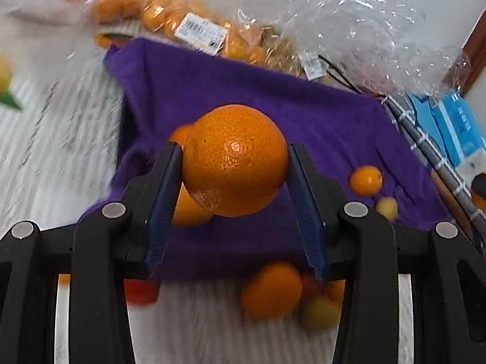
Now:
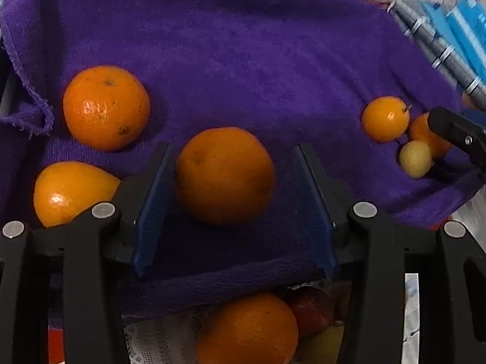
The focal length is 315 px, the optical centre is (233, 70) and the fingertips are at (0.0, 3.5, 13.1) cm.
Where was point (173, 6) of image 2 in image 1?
[227, 86]
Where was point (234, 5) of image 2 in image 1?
[268, 91]
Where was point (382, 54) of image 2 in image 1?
[370, 136]
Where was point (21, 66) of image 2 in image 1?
[138, 116]
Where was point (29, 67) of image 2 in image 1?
[142, 117]
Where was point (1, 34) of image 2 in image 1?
[123, 89]
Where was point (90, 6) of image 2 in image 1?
[173, 78]
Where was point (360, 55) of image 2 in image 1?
[354, 136]
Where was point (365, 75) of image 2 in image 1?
[356, 149]
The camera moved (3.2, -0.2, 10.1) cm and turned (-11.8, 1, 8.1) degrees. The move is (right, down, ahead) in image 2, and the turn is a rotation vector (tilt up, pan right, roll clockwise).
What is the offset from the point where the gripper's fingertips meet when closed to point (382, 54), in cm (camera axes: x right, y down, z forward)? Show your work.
Match in image 1: (370, 136)
Lens distortion: too large to triangulate
Depth by eye: about 27.1 cm
Right of the camera: about 13.9 cm
Down from the camera: about -1.5 cm
From the fingertips = (right, down, depth) - fingertips = (13.9, -1.5, 27.1) - (0.0, 3.5, 13.1) = (13.9, -5.0, 14.0) cm
If I closed now, would that point be between the fingertips? no
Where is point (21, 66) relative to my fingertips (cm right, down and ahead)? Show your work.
Match in image 1: (138, 116)
Lens distortion: too large to triangulate
Depth by eye: about 12.8 cm
Right of the camera: about -10.4 cm
Down from the camera: about -0.2 cm
From the fingertips = (right, down, depth) - fingertips = (-10.4, -0.2, 12.8) - (0.0, 3.5, 13.1) = (-10.4, -3.7, -0.3) cm
If I closed now, would that point be between the fingertips? no
